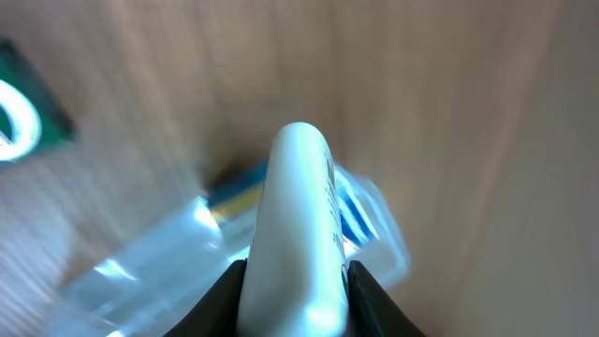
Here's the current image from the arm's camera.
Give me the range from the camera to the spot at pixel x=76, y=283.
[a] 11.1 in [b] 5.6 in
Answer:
a
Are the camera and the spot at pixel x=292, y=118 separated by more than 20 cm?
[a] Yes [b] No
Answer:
a
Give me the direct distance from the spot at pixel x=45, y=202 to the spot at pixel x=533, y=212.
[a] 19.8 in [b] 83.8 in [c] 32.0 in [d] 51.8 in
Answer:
a
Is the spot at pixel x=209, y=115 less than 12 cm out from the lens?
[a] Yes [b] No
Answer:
b
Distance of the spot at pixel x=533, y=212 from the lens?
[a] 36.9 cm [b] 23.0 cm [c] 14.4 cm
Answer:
a
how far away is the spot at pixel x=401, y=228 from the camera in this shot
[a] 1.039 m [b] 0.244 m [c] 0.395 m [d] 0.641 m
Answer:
c
